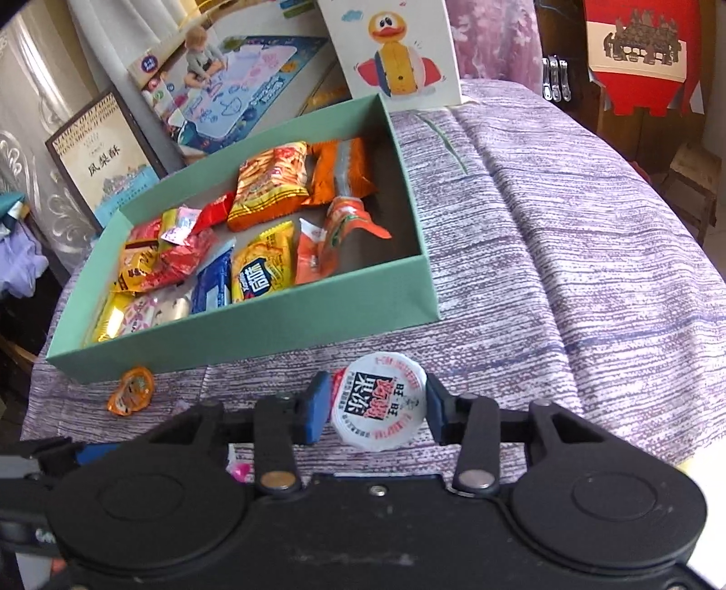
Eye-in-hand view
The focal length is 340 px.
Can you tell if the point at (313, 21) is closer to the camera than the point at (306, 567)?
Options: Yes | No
No
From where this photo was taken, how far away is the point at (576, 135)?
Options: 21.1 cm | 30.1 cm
30.1 cm
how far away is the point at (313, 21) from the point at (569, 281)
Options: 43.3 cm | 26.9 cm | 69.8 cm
43.3 cm
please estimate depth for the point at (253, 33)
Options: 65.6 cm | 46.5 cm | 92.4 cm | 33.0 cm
33.0 cm
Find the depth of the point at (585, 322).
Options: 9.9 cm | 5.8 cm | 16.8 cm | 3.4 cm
16.8 cm
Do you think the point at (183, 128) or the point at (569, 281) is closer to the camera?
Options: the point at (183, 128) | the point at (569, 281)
the point at (569, 281)
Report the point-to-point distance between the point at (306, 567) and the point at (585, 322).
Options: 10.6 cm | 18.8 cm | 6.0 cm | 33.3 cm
18.8 cm
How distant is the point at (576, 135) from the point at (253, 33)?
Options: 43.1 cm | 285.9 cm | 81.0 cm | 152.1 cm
43.1 cm
